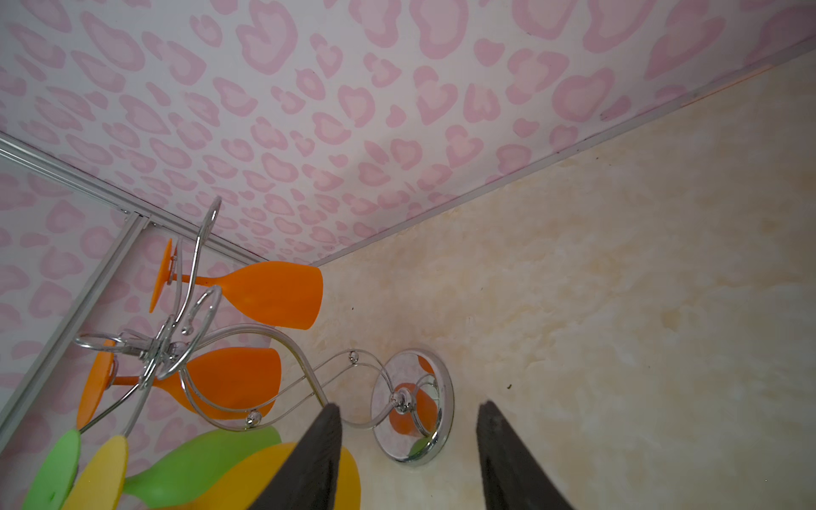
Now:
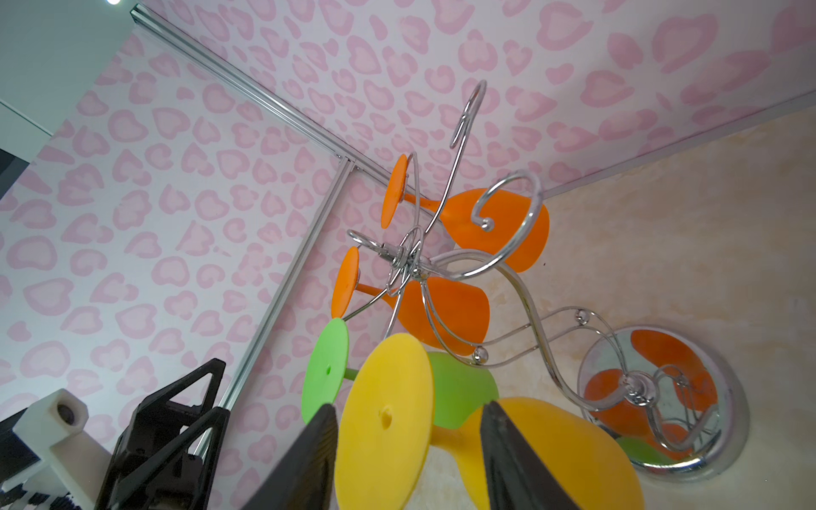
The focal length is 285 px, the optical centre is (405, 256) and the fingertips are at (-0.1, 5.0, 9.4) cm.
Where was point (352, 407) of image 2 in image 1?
out of view
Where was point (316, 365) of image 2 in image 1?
[38, 496]
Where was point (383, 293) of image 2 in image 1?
[139, 385]
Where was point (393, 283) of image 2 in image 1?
[148, 373]
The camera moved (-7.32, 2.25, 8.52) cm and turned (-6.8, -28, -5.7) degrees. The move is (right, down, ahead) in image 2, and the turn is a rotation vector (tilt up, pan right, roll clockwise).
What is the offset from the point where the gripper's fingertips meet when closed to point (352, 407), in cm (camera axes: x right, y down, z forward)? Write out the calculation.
Match in image 1: out of view, so can't triangulate
Estimated depth ~ 16.0 cm
Right of the camera ~ -3.0 cm
Down from the camera ~ 8.0 cm
Offset = (right, down, depth) - fingertips = (-3.0, 8.0, 16.0) - (-0.1, 5.0, 9.4) = (-2.9, 3.0, 6.6) cm
Between the fingers? no
